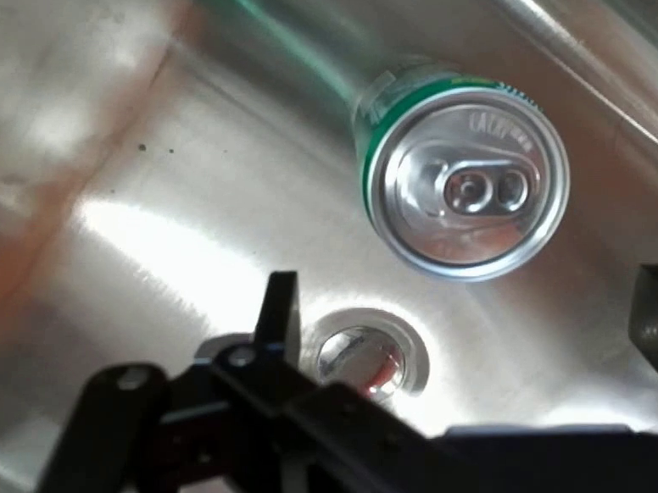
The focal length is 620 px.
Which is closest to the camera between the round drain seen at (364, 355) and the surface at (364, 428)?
The surface at (364, 428)
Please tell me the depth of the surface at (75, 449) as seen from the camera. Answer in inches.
3.7 inches
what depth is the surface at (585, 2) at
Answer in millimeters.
213 millimeters
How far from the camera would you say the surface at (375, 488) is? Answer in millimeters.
80 millimeters
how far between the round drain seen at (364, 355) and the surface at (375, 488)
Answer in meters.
0.191 meters
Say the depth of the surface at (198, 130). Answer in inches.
9.3 inches
